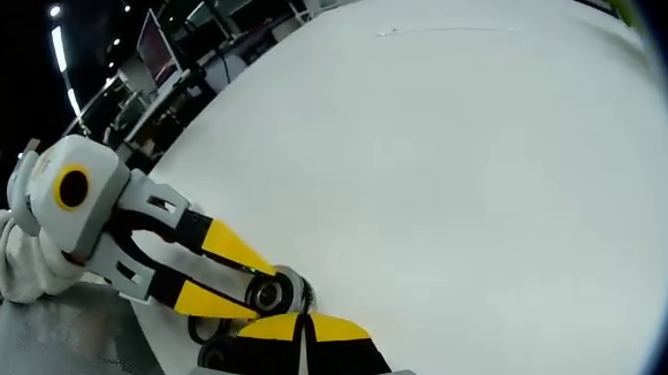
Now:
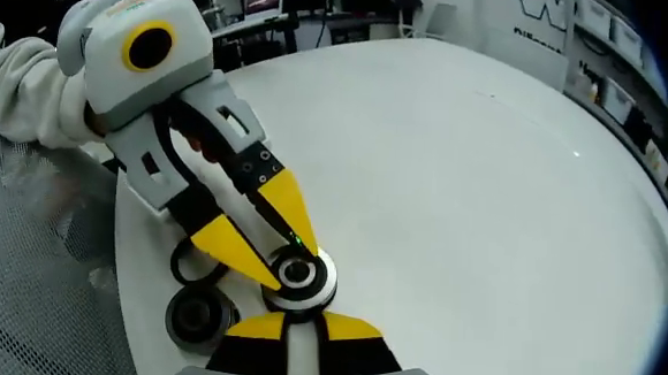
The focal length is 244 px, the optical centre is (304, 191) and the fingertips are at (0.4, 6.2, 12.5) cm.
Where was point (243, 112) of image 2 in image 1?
[165, 192]
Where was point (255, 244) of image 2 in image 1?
[224, 290]
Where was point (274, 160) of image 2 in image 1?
[203, 217]
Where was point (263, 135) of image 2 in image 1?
[187, 202]
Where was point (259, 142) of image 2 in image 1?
[187, 209]
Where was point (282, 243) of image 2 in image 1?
[250, 276]
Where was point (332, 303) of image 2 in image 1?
[314, 303]
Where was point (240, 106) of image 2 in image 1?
[161, 189]
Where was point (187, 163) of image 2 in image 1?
[151, 254]
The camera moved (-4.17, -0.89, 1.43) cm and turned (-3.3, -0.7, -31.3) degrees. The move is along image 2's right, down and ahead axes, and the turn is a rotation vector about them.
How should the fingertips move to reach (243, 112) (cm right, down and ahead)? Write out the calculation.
Match in image 1: (165, 192)
Lens distortion: too large to triangulate
Depth by eye ≈ 13.4 cm
Right of the camera ≈ -3.6 cm
Down from the camera ≈ -4.6 cm
From the fingertips = (right, down, depth) - fingertips = (-3.6, -4.6, 13.4) - (0.4, 6.2, 12.5) = (-4.0, -10.8, 0.9) cm
Between the fingers? no
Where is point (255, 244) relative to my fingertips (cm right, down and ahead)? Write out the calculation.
Match in image 1: (224, 290)
Lens distortion: too large to triangulate
Depth by eye ≈ 16.2 cm
Right of the camera ≈ -3.4 cm
Down from the camera ≈ 3.6 cm
From the fingertips = (right, down, depth) - fingertips = (-3.4, 3.6, 16.2) - (0.4, 6.2, 12.5) = (-3.8, -2.6, 3.7) cm
Between the fingers? no
